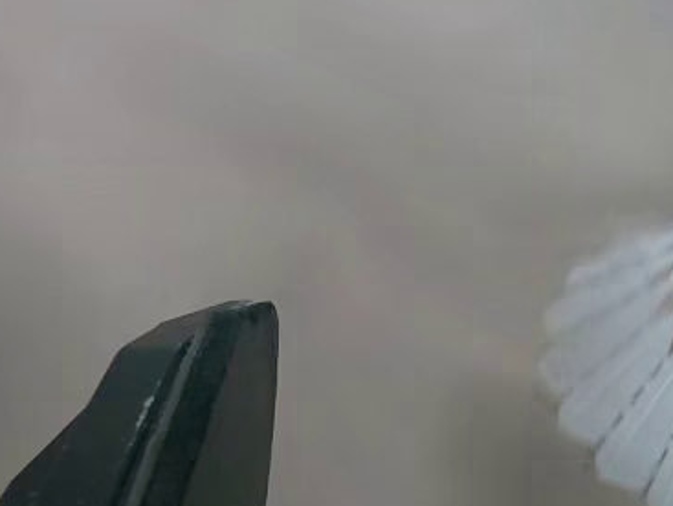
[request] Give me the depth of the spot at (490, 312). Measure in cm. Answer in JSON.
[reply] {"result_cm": 14.3}
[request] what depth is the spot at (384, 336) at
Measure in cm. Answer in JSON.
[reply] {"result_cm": 14.0}
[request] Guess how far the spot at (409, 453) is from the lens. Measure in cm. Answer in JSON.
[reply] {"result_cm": 12.3}
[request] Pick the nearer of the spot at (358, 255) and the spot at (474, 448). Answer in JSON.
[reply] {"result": "spot at (474, 448)"}
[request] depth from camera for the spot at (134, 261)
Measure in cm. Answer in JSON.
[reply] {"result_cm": 15.8}
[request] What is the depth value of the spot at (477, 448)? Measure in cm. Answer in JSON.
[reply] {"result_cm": 12.4}
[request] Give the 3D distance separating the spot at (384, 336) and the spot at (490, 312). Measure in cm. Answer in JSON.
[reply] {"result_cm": 2.2}
